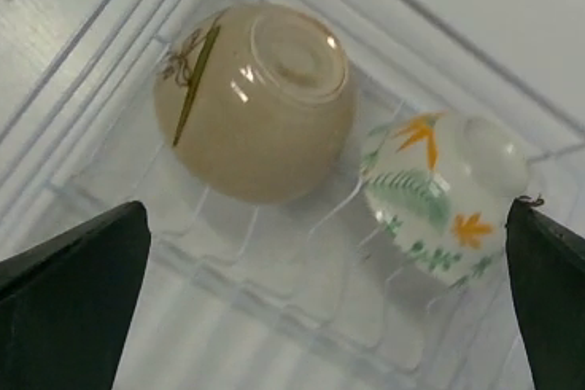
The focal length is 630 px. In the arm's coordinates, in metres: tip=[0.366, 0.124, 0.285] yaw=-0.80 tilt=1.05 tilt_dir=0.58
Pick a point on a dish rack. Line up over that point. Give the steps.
Dish rack: pixel (307, 382)
Where the gripper would land: (207, 226)
Offset right in the picture ≈ 0.070 m
Offset up in the picture ≈ -0.103 m
Picture right, in the arm's axes = (cos(yaw), sin(yaw)) = (cos(-0.80), sin(-0.80)) = (0.697, -0.717)
Picture up, in the arm's axes = (-sin(yaw), cos(yaw)) = (0.717, 0.697)
Move = offset right * picture right + offset up * picture up = 0.070 * (0.697, -0.717) + (-0.103) * (0.717, 0.697) = (-0.025, -0.122) m
Goal = tip + move = (0.366, 0.124) + (-0.025, -0.122) = (0.341, 0.002) m
Distance to move = sqrt((-0.025)^2 + (-0.122)^2) = 0.125 m
Already lined up (within 0.02 m)? 0.125 >= 0.02, so no
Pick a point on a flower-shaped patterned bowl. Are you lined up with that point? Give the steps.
Flower-shaped patterned bowl: pixel (445, 175)
Where the gripper would land: (207, 226)
Offset right in the picture ≈ 0.121 m
Offset up in the picture ≈ 0.029 m
Picture right, in the arm's axes = (cos(yaw), sin(yaw)) = (cos(-0.80), sin(-0.80)) = (0.697, -0.717)
Picture up, in the arm's axes = (-sin(yaw), cos(yaw)) = (0.717, 0.697)
Move = offset right * picture right + offset up * picture up = 0.121 * (0.697, -0.717) + 0.029 * (0.717, 0.697) = (0.105, -0.067) m
Goal = tip + move = (0.366, 0.124) + (0.105, -0.067) = (0.471, 0.057) m
Distance to move = sqrt(0.105^2 + (-0.067)^2) = 0.125 m
Lined up (within 0.02 m)? 0.125 >= 0.02, so no
